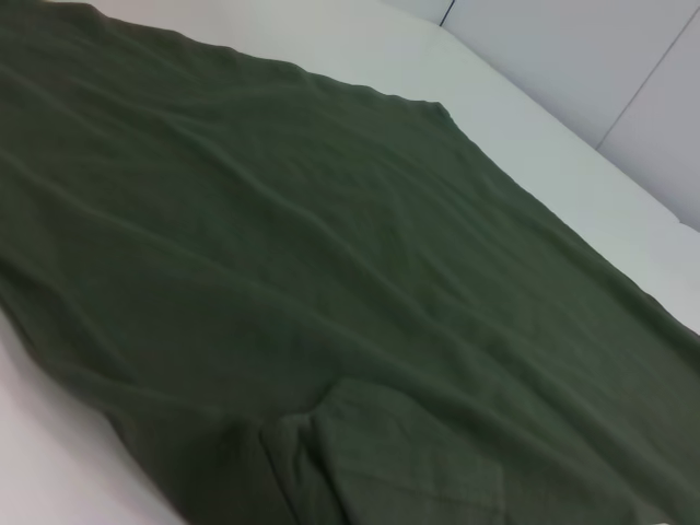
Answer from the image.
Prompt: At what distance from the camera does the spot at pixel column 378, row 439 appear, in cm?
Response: about 26.8 cm

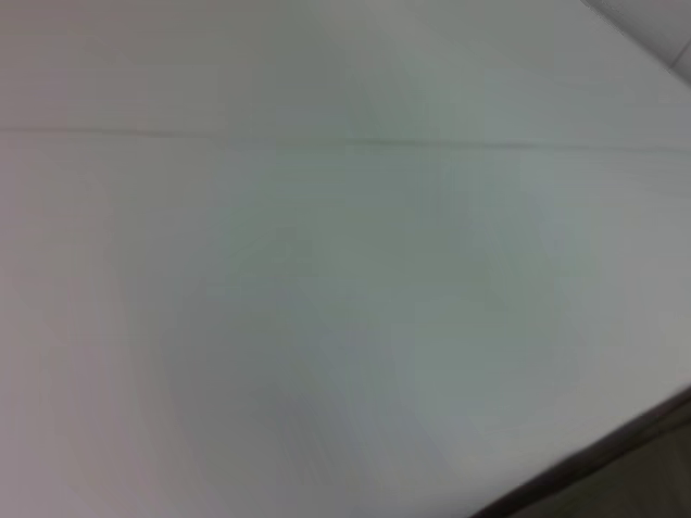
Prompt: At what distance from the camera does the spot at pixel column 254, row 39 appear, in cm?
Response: about 48.6 cm

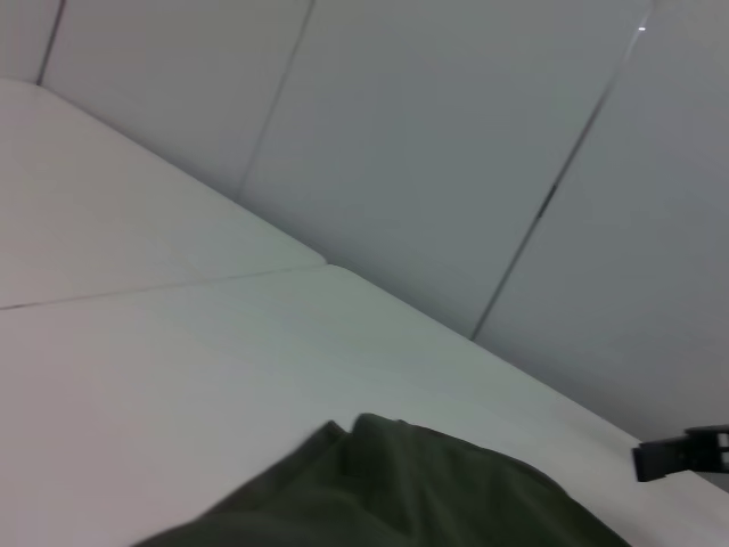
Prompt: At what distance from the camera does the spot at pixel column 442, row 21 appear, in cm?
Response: about 85.3 cm

